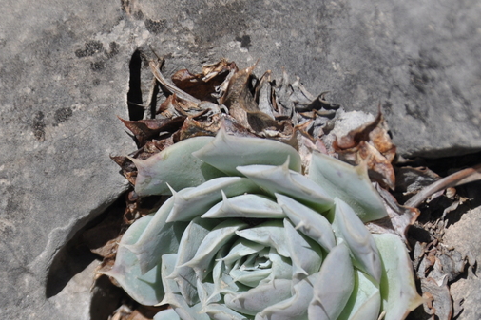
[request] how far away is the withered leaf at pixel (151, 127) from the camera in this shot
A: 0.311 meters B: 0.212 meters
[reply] A
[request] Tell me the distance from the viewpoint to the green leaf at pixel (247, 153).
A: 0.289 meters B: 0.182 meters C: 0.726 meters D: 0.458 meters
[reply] A
